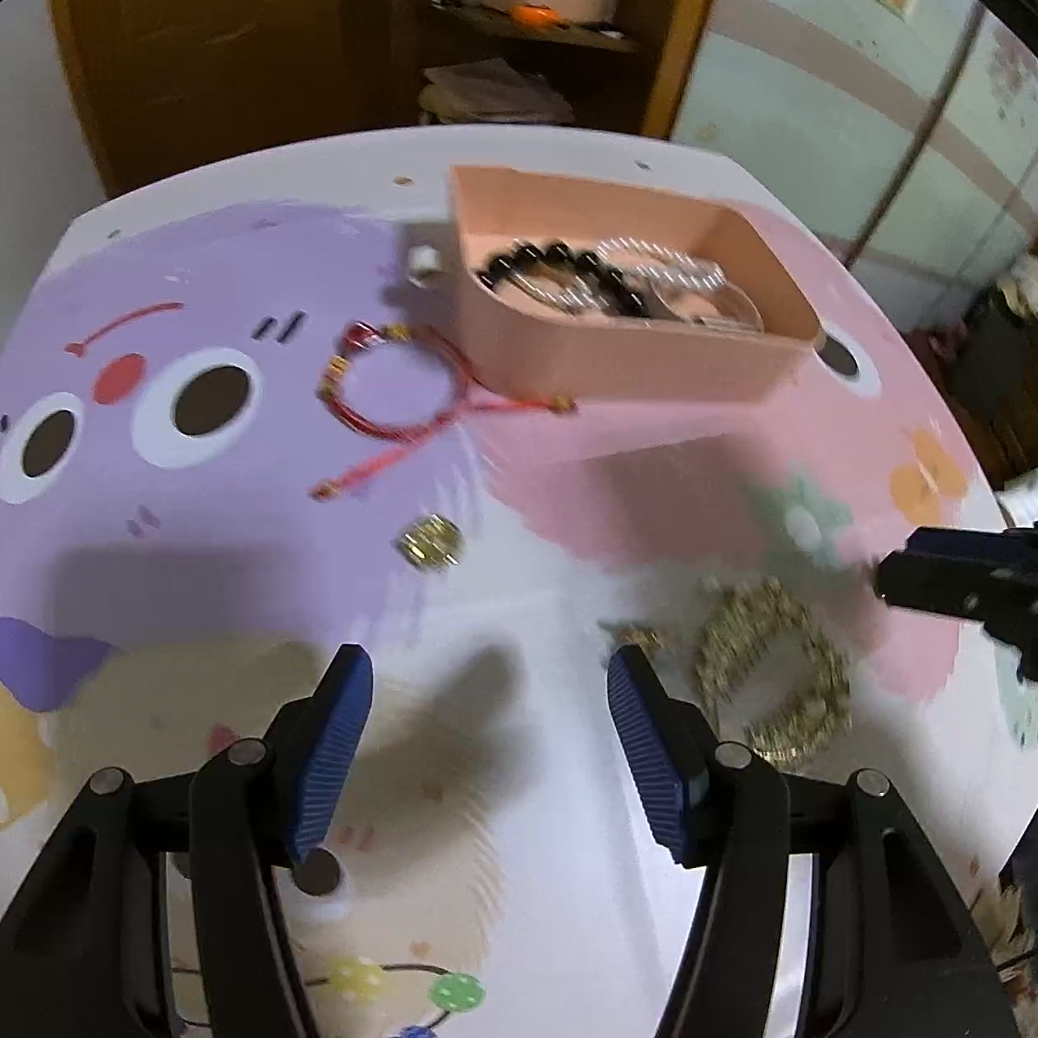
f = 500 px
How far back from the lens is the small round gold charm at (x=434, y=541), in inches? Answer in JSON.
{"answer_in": 6.9}
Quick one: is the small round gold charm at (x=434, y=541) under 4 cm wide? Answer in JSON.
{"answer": true}
